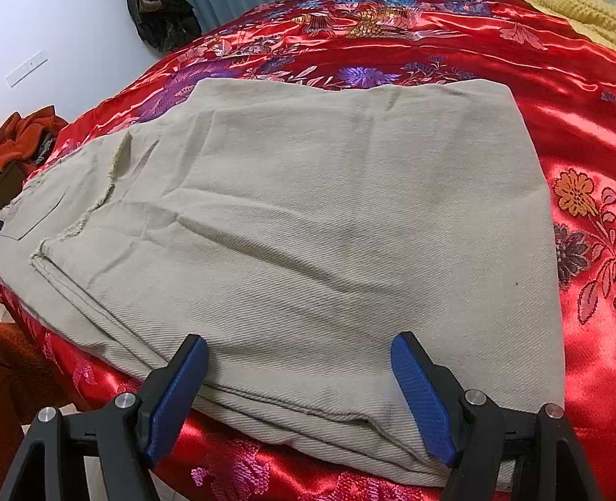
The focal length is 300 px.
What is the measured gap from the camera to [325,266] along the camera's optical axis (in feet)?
0.376

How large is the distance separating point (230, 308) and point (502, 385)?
104 mm

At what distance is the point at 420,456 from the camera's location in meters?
0.070

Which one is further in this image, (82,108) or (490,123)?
(82,108)

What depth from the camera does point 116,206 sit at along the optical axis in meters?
0.187

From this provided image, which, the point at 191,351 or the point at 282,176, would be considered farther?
the point at 282,176

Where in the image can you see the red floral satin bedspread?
(593, 140)

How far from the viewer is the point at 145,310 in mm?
121

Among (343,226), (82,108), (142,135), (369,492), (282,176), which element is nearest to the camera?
(369,492)

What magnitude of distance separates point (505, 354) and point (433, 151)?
0.097m

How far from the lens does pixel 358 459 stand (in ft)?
0.255

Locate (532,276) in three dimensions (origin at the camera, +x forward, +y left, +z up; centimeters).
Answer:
(8.7, -8.3, -0.9)

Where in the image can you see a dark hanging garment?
[158,4]

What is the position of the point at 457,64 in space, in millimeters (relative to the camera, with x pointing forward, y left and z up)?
(223, -147, 181)

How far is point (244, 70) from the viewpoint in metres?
0.336

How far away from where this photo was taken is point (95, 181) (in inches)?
8.76

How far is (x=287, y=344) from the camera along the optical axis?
104 millimetres

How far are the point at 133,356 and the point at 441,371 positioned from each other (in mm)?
125

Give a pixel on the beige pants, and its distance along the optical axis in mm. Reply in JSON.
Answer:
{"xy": [318, 228], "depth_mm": 124}

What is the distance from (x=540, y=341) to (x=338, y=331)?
74 millimetres
